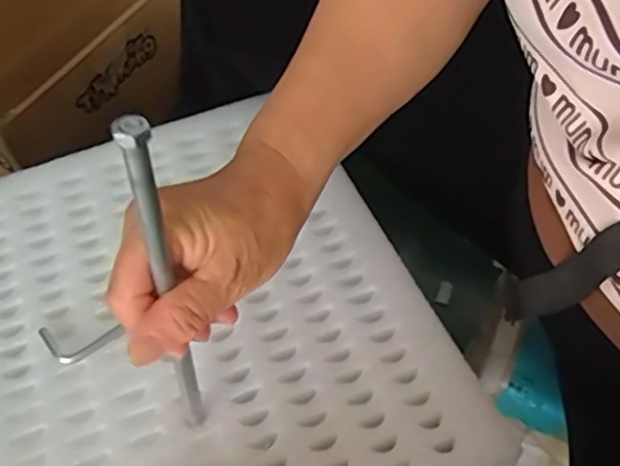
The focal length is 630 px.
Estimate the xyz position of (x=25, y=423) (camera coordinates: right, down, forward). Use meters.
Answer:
(-0.163, 0.109, 0.369)

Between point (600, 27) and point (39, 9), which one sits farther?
point (39, 9)

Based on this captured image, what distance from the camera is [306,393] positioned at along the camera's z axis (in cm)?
37.0

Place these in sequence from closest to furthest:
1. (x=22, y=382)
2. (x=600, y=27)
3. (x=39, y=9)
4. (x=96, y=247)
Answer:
(x=600, y=27) < (x=22, y=382) < (x=96, y=247) < (x=39, y=9)

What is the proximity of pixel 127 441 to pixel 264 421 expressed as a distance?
3.06 inches

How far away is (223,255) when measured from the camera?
0.29m

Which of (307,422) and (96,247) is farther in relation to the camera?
(96,247)

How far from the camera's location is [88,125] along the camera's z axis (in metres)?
0.77

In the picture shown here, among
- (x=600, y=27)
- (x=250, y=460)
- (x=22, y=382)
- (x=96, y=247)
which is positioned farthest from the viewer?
(x=96, y=247)

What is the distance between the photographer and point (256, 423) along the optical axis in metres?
0.36

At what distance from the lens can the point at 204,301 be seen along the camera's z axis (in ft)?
0.95

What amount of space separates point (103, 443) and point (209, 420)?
0.06 metres

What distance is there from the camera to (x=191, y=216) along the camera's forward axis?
0.29 m

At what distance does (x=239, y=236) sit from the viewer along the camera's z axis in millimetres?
295

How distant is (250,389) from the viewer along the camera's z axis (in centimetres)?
37.2

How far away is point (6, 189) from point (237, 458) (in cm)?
26.6

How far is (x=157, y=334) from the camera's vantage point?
11.14 inches

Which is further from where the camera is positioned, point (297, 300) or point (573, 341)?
point (573, 341)

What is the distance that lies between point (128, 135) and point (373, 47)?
0.521 ft

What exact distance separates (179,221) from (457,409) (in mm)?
193

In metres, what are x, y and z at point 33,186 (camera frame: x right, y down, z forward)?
(-0.201, -0.034, 0.467)

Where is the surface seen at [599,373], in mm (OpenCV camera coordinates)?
(214, 104, 457)

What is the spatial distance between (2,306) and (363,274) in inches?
9.21
